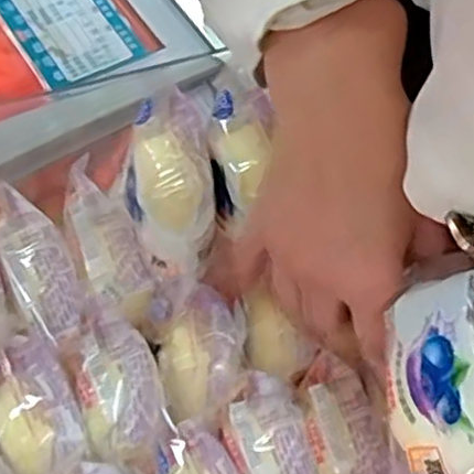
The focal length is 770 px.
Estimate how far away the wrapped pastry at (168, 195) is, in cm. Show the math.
Opposite edges: (149, 98), (190, 278)
True span ≈ 9.1 cm
Span in the image = √((190 - 149)² + (278 - 98)²) = 185 px
Depth = focal length · true span / span in the image = 770 · 9.1 / 185 = 37.9 cm
